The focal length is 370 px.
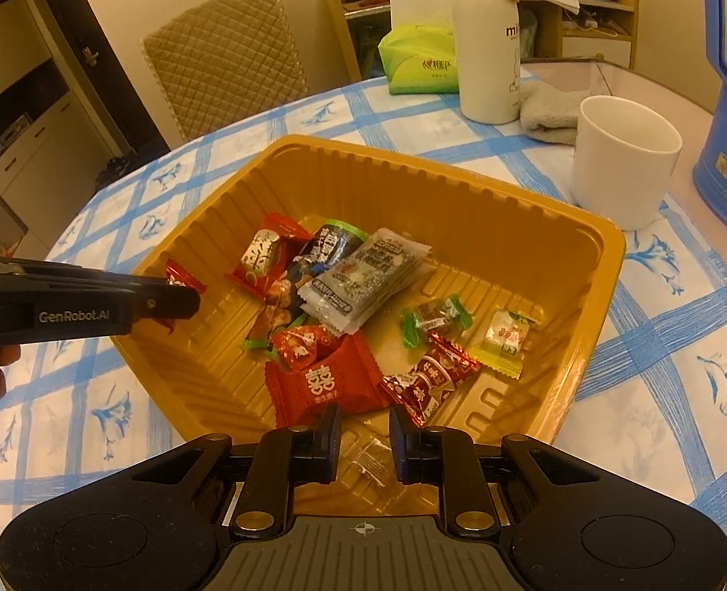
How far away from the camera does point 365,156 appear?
25.0cm

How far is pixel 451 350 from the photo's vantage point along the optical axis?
207mm

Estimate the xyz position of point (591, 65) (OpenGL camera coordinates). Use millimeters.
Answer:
(374, 391, -449)

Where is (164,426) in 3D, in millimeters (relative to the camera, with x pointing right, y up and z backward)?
(-145, -93, -233)

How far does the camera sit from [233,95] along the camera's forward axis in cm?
97.6

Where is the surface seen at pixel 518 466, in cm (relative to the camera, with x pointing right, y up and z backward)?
(3.5, -3.7, -7.2)

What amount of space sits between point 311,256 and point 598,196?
0.721ft

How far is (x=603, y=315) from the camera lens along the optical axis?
5.58 inches

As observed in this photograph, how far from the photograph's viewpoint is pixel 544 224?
0.626ft

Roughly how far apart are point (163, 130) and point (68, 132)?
168.8 centimetres

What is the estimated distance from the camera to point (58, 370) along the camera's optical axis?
0.297 meters

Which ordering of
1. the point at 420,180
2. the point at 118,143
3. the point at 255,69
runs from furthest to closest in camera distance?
the point at 118,143, the point at 255,69, the point at 420,180

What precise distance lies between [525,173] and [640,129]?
11.8cm

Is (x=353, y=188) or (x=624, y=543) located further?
(x=353, y=188)

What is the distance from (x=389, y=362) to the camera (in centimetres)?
22.4

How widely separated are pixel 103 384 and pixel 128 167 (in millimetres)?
2904

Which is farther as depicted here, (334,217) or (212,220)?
(334,217)

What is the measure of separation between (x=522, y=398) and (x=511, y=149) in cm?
26.6

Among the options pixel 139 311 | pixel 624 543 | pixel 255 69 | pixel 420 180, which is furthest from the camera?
pixel 255 69

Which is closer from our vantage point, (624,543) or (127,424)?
(624,543)

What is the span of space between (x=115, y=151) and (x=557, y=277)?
11.186ft

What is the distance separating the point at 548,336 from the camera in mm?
188

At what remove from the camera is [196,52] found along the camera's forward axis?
84.9 cm
